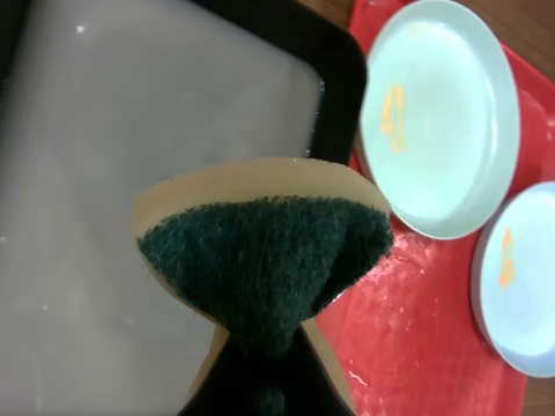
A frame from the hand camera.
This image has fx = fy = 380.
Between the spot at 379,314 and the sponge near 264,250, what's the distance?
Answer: 25.0 centimeters
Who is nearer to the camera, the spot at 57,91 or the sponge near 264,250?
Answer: the sponge near 264,250
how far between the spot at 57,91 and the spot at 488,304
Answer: 38.1 centimeters
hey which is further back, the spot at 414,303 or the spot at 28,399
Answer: the spot at 414,303
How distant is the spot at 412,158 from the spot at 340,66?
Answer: 10.8 centimeters
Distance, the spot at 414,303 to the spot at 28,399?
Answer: 27.1 centimeters
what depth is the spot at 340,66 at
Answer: 24.0 centimeters
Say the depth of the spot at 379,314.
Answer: 29.4 centimeters
